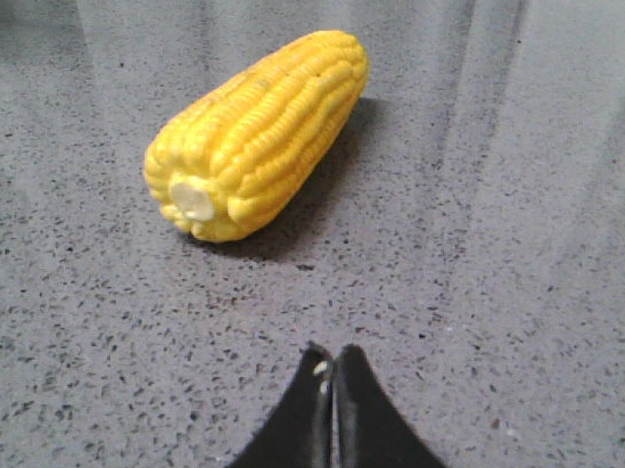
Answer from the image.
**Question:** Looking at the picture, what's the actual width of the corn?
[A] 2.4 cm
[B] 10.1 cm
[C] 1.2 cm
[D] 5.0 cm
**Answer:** D

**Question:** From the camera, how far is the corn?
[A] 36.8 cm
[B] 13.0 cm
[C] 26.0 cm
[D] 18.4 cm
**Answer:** D

